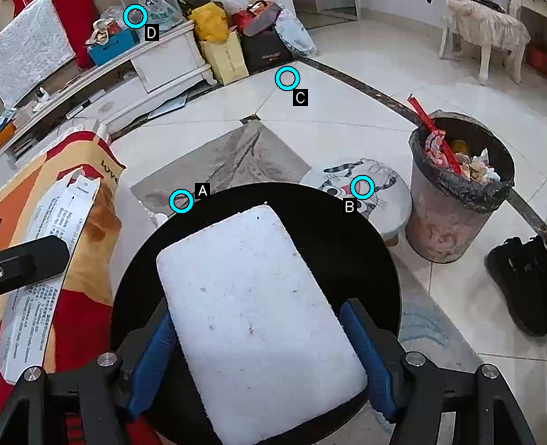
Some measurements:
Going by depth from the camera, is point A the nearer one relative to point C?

Yes

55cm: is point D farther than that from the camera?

Yes

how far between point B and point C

Approx. 120.2cm

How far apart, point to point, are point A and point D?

Approx. 133.0cm

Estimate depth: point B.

Approx. 62.8cm

